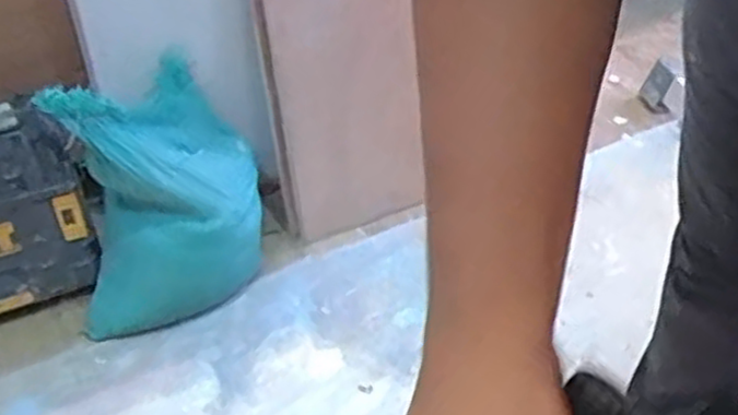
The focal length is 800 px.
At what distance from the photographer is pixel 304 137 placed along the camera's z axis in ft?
3.914

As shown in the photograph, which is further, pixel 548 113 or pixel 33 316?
pixel 33 316

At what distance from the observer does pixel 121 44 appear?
1.082m

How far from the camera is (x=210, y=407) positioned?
1105mm

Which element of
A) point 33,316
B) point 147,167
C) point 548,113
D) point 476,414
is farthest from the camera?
point 33,316

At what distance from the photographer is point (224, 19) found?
1204mm

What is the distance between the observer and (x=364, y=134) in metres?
1.228

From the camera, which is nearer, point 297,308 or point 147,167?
point 147,167

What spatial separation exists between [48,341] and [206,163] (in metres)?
0.367

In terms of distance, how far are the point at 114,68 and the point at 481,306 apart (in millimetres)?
918

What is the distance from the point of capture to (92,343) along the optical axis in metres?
1.181

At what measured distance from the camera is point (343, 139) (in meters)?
1.212

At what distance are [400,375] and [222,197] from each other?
1.214 ft

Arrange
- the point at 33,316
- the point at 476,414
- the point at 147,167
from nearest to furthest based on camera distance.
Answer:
the point at 476,414, the point at 147,167, the point at 33,316

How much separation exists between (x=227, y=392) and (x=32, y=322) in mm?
331

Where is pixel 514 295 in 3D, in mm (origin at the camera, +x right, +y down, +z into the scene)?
(54, 32, 292)

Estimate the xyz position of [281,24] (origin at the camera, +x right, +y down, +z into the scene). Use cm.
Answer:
(-12.4, -25.9, 112.8)

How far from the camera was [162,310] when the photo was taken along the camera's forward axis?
117.0cm

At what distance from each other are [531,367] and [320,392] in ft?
2.909

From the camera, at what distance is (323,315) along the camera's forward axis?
122.9 centimetres

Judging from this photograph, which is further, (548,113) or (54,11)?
(54,11)

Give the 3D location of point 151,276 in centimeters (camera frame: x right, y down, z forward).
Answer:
(-31.2, 10.0, 114.8)

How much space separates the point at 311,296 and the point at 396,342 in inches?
6.04
